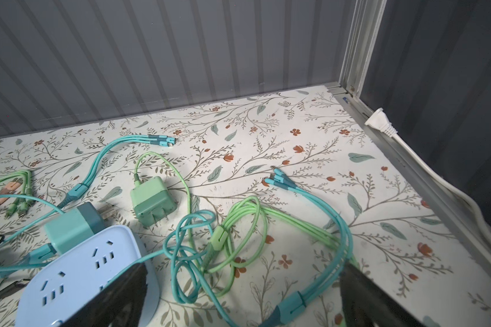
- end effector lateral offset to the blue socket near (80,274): 0.145m to the left
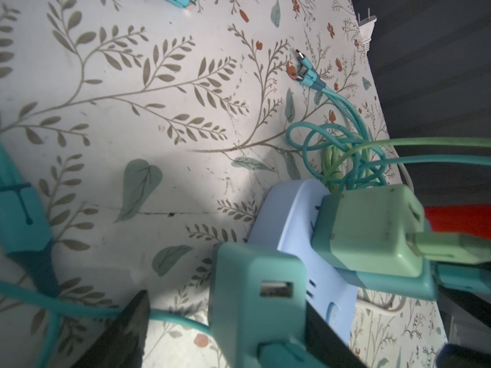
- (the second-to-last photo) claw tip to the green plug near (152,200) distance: 0.168m
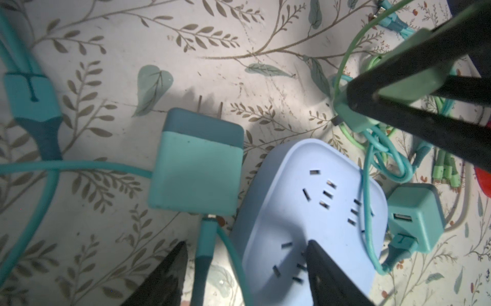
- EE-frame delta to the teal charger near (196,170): 0.022m to the left; 0.045m up; 0.007m forward
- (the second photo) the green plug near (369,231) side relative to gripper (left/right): Right
